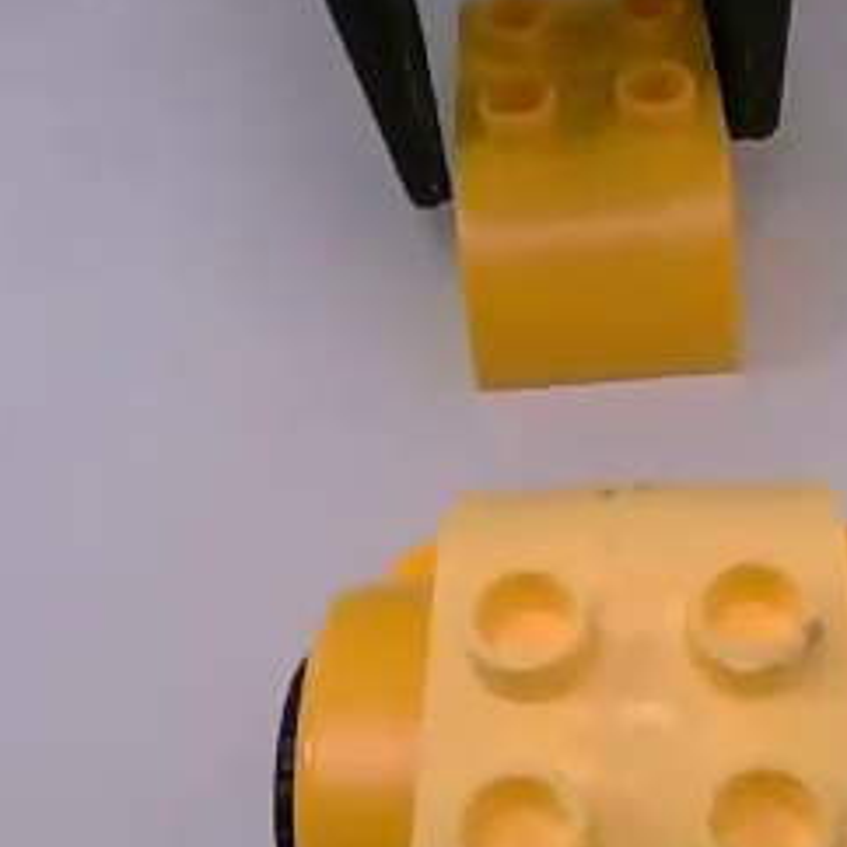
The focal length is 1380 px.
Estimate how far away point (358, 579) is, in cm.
15.2
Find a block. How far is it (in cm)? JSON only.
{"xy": [593, 145], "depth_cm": 15.6}
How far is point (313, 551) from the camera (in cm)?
15.4
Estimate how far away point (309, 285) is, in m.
0.178
